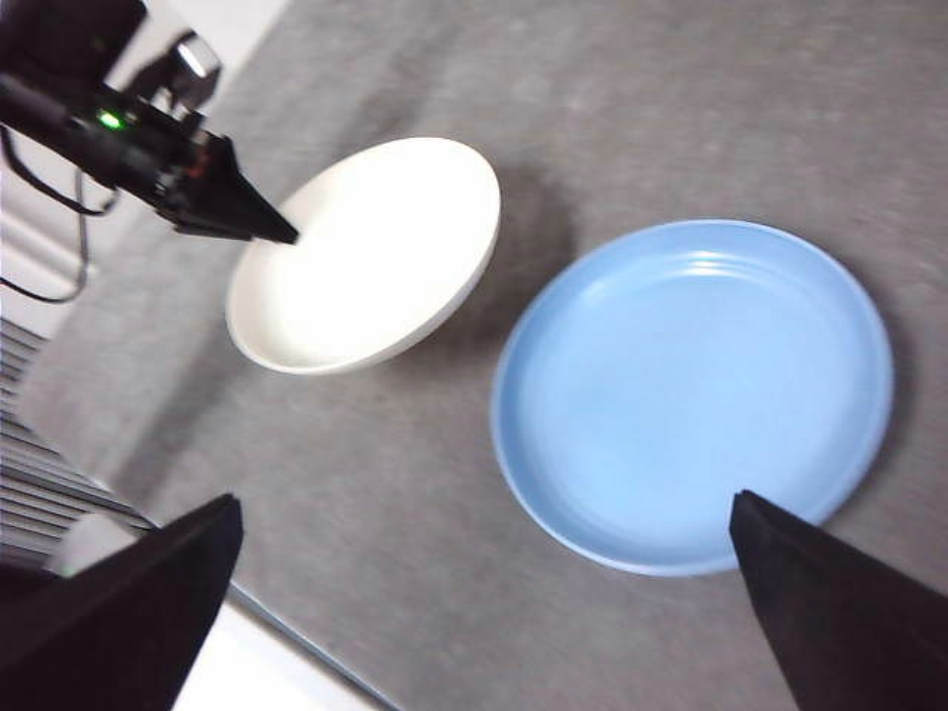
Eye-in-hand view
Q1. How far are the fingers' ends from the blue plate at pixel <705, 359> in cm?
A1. 26.8 cm.

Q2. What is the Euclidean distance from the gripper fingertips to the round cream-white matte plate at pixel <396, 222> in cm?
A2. 38.0 cm.

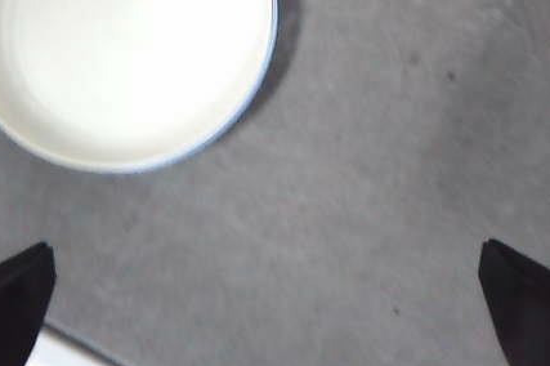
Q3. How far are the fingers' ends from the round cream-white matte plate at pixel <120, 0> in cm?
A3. 30.8 cm.

